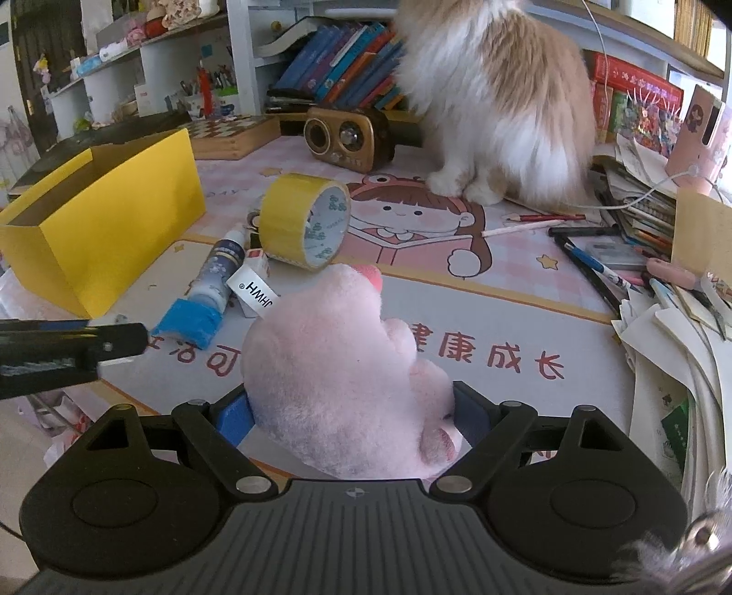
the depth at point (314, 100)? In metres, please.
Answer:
0.617
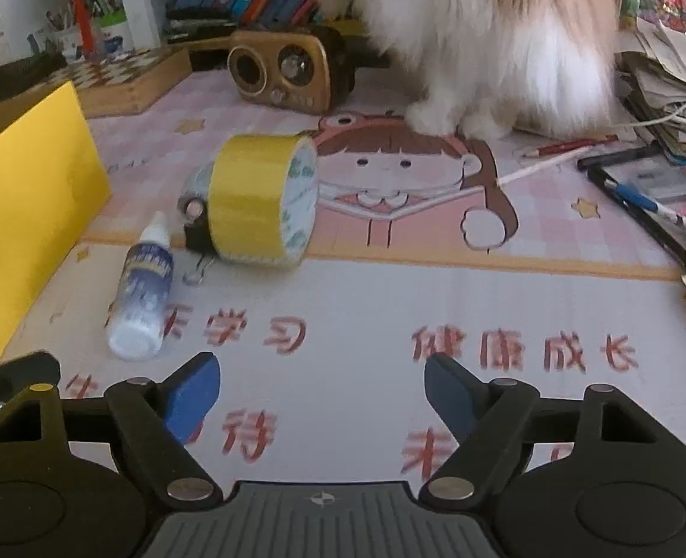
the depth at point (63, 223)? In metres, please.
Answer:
0.302
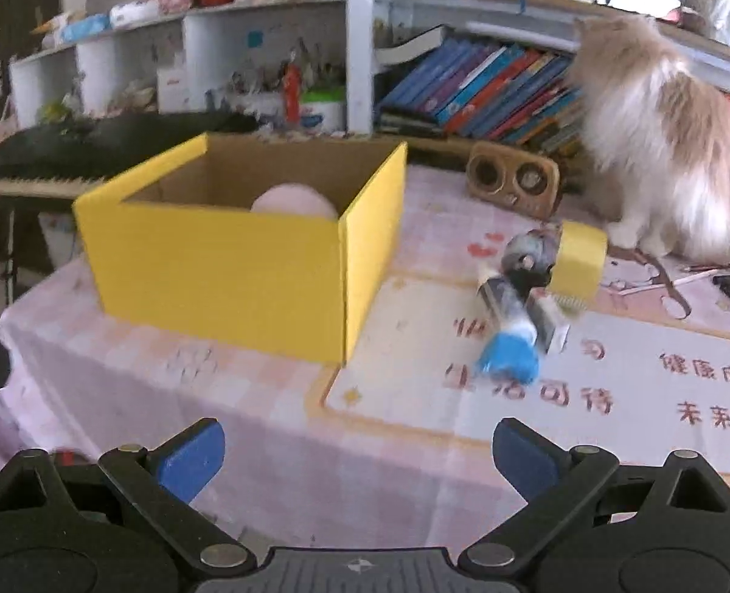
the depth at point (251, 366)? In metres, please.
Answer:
0.332
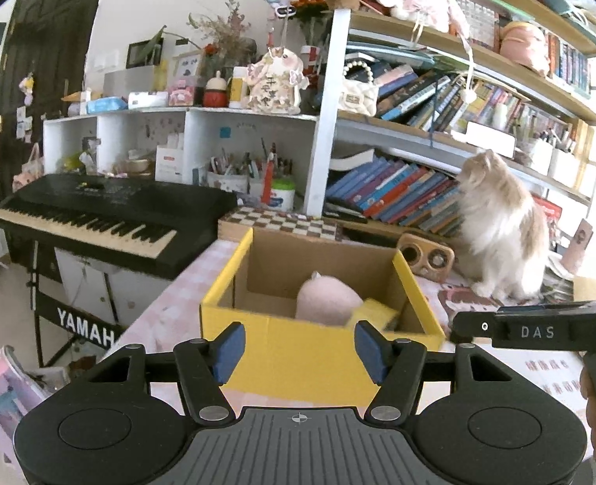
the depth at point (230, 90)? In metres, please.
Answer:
0.737
